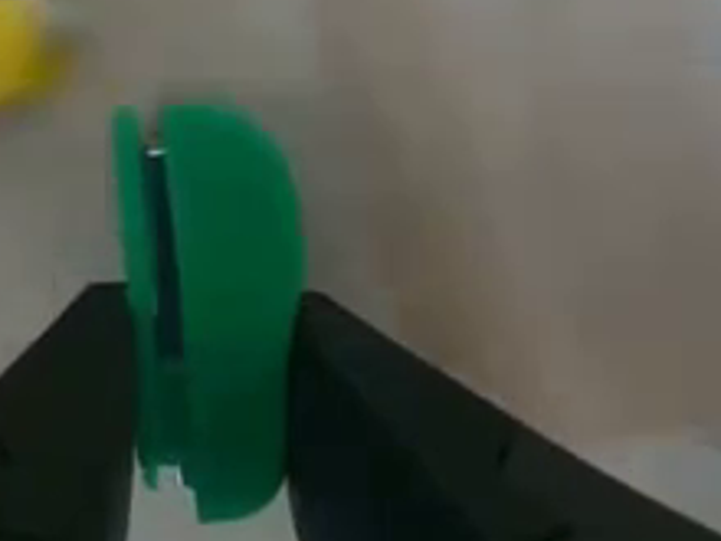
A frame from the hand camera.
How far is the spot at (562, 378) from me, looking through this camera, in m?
0.118 m
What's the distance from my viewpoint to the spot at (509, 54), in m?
0.111 m
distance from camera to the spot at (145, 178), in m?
0.099 m
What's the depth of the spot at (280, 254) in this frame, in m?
0.100 m
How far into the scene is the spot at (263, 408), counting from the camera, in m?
0.100 m
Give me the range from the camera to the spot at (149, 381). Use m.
0.097 m
